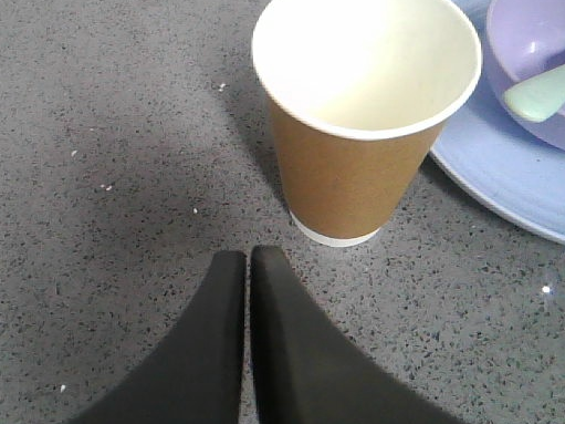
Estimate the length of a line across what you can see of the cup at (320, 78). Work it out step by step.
True size ≈ 8.3 cm
Endpoints: (254, 35), (428, 150)
Size in pixels = √((428 − 254)² + (150 − 35)²) = 209 px
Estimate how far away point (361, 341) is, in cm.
27.6
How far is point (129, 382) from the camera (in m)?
0.070
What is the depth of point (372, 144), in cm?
19.4
